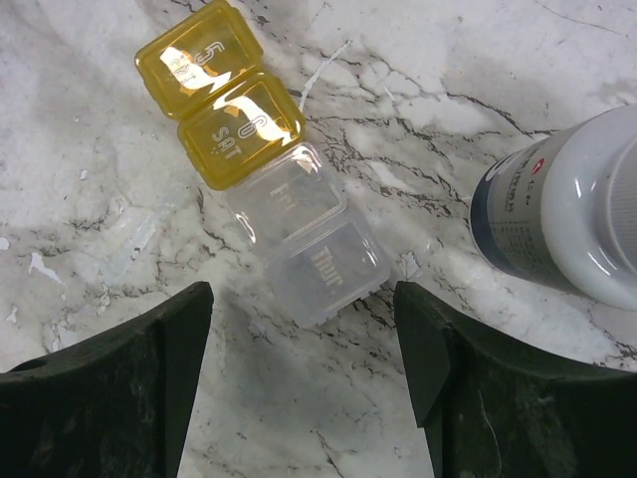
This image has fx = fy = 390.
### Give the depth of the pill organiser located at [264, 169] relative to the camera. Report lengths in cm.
13.7 centimeters

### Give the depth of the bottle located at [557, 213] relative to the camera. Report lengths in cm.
9.1 centimeters

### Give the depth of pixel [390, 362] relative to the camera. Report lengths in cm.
16.0 centimeters

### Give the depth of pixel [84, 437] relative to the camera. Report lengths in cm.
6.7 centimeters

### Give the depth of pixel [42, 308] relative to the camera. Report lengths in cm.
16.9 centimeters

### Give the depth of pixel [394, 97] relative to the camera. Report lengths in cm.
15.6 centimeters

